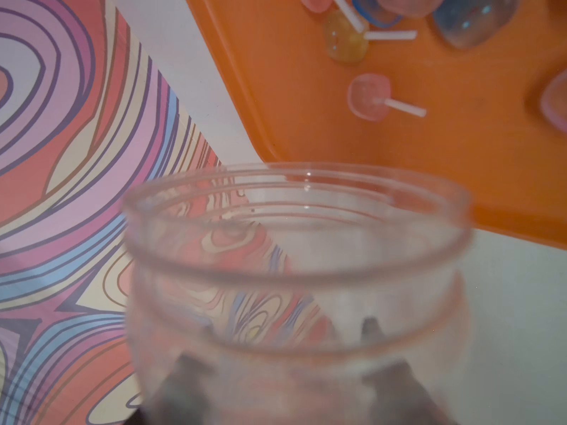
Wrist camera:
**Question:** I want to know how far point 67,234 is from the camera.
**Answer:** 29.3 cm

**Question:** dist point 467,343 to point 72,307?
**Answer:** 44.5 cm

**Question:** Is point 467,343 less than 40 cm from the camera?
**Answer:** yep

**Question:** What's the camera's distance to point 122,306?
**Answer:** 33.4 cm

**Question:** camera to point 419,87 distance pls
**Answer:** 11.1 cm

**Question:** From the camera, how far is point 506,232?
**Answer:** 12.0 cm

